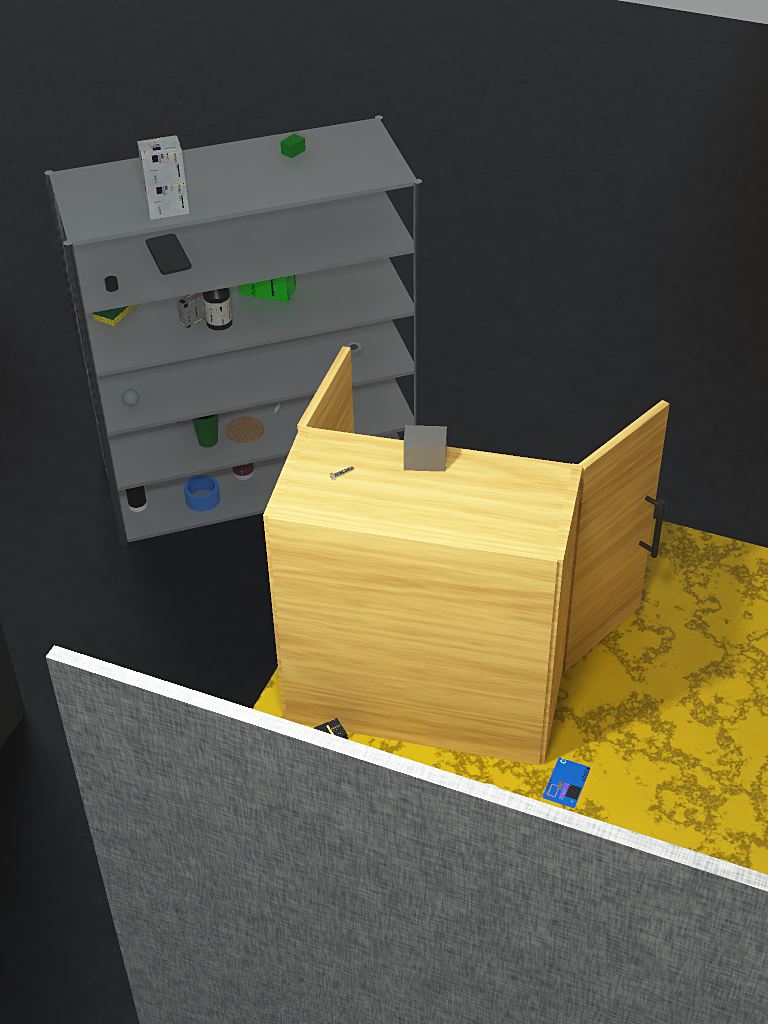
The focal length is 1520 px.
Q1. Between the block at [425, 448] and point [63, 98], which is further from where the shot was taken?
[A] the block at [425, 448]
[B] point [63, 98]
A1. [B] point [63, 98]

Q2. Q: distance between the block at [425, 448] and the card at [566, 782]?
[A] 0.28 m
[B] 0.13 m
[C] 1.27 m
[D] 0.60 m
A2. [D] 0.60 m

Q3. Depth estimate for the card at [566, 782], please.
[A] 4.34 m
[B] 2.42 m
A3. [B] 2.42 m

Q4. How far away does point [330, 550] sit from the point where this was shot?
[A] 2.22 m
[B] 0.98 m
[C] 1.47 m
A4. [A] 2.22 m

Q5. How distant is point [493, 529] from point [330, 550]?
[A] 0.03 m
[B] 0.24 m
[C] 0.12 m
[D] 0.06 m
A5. [B] 0.24 m

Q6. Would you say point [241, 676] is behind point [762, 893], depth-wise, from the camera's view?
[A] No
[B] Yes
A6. [B] Yes

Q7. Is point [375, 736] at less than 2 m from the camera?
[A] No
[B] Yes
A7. [A] No

